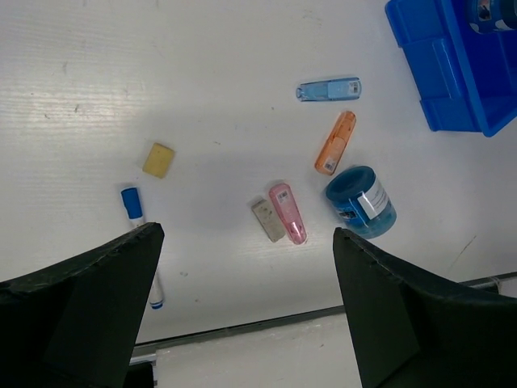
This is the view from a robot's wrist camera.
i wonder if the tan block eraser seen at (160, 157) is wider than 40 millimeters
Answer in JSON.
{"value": false}

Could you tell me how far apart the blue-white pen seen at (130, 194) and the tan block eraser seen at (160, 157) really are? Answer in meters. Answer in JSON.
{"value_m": 0.050}

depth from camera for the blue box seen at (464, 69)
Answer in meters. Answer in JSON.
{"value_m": 0.351}

